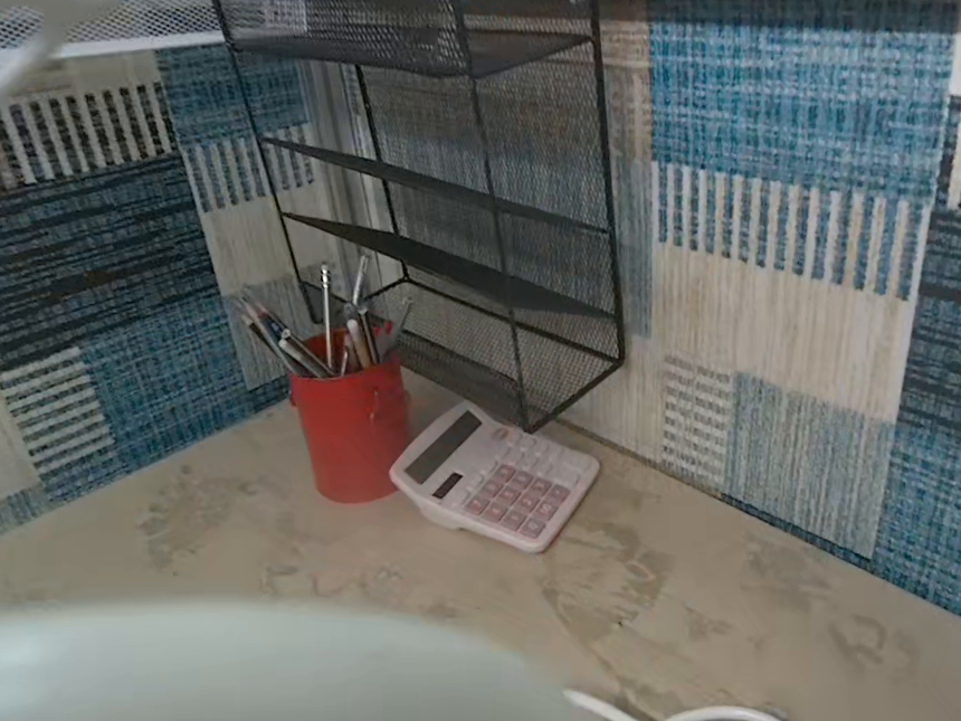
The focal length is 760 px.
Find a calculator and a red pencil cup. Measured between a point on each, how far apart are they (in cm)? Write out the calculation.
Calculator: pixel (497, 481), depth ≈ 63.7 cm
Red pencil cup: pixel (355, 410), depth ≈ 61.9 cm
Gap across the image ≈ 12.7 cm
Depth gap = 63.7 - 61.9 = 1.8 cm
Straight-line distance = √(gap across the image² + depth gap²) = √(12.7² + 1.8²) = 12.8 cm
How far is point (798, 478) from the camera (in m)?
0.602
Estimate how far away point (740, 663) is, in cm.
49.3
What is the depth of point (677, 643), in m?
0.510
